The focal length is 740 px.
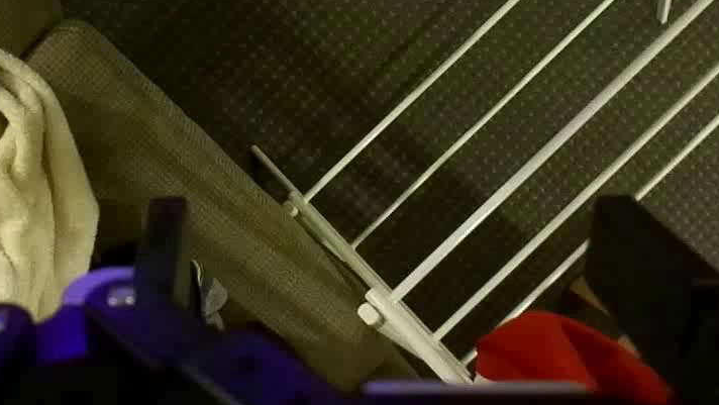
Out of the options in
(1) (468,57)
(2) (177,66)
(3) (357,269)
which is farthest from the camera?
(1) (468,57)

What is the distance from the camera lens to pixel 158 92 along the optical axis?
2.712 ft

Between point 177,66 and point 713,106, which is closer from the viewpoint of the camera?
point 177,66

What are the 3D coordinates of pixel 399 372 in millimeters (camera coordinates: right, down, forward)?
(46, 211, 959)

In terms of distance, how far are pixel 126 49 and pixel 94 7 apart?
0.09 meters

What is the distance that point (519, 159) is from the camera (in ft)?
4.90

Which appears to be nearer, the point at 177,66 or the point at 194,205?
the point at 194,205

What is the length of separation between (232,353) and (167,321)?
1.8 centimetres

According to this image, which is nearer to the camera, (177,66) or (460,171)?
(177,66)

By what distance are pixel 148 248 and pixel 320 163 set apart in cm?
124.8

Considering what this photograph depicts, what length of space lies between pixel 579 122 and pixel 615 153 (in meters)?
0.90

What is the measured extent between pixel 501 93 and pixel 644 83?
0.28 m

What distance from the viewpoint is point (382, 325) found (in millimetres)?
666

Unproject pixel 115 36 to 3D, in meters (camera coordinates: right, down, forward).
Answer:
(-0.420, -0.285, 1.218)

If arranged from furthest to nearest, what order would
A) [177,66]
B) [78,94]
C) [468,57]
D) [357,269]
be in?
[468,57]
[177,66]
[357,269]
[78,94]

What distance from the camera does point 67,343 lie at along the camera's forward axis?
0.357 feet

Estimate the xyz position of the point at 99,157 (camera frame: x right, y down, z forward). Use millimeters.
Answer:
(-281, -48, 769)

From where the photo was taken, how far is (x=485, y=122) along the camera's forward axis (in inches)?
56.60

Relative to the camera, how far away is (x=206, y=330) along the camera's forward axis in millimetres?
101

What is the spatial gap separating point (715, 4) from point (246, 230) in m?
1.12

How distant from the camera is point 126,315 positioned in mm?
109

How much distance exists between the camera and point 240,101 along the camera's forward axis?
1305mm

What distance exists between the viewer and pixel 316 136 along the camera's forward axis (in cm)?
136.2
